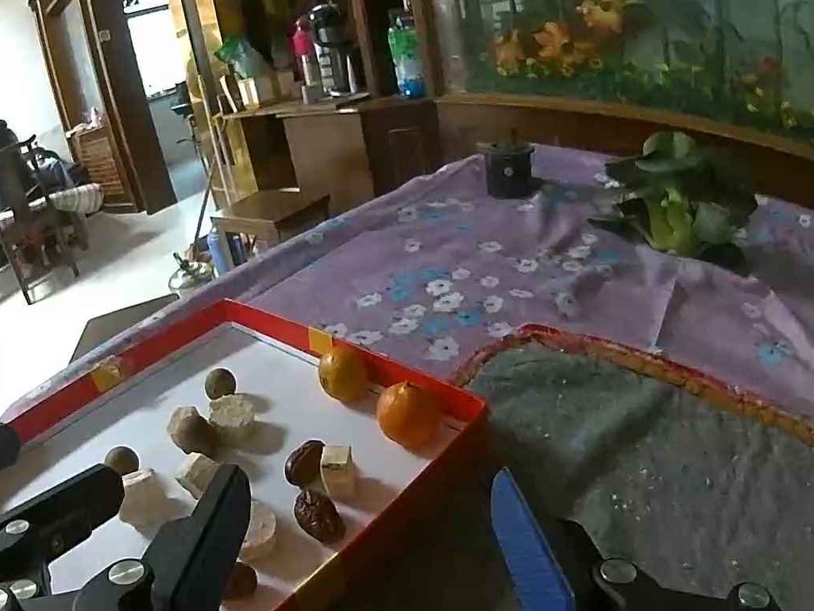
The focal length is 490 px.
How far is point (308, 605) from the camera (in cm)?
17.8
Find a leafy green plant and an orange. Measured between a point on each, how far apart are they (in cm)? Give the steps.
Leafy green plant: pixel (683, 200), depth: about 36.1 cm
Orange: pixel (409, 415), depth: about 25.2 cm
Difference across the image: about 31.6 cm
Depth difference = 36.1 - 25.2 = 10.9 cm
Straight-line distance = sqrt(difference across the image^2 + depth difference^2) = sqrt(31.6^2 + 10.9^2) = 33.4 cm
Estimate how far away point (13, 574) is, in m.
0.09
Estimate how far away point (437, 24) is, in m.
1.31
